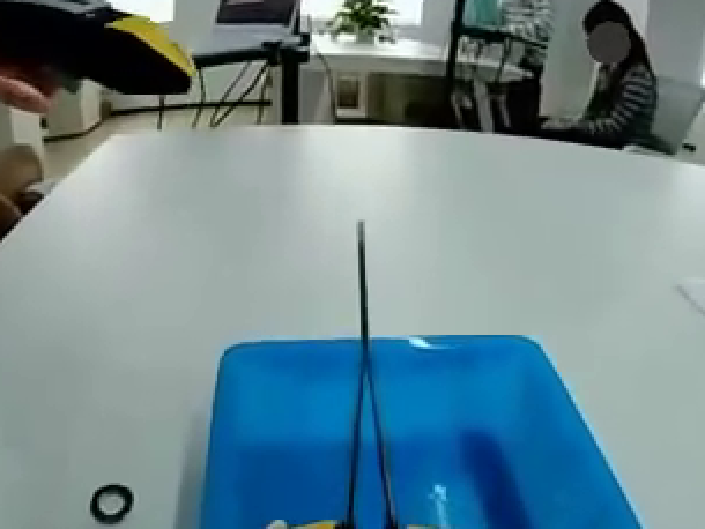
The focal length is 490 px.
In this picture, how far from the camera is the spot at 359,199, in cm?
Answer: 44.5 centimeters
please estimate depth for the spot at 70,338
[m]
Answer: 0.249 meters
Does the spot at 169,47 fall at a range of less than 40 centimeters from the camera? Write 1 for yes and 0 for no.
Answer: 1
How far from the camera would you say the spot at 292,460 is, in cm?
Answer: 18.5 centimeters
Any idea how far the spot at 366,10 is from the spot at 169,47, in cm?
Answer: 315.1 centimeters
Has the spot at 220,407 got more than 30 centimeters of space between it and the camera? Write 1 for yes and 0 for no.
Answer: 0
